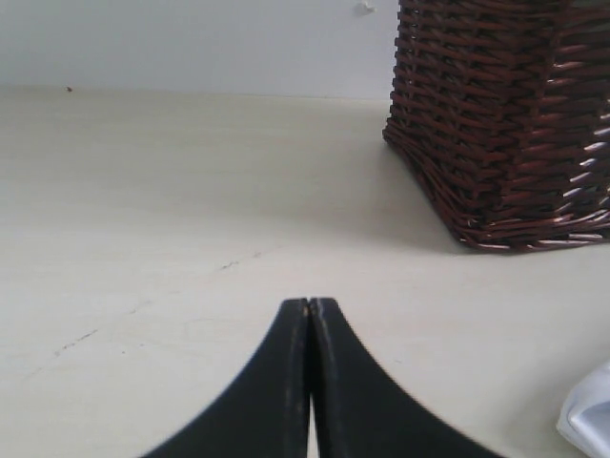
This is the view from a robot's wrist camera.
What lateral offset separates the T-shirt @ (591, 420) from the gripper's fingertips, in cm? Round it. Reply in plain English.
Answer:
The lateral move that lines the hand up with the T-shirt @ (591, 420) is 17 centimetres to the right.
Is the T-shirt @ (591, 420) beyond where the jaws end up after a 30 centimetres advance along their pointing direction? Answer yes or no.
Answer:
no
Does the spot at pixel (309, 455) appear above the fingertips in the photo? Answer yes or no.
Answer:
No.
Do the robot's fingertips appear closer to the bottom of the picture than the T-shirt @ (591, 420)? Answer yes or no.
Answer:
No.
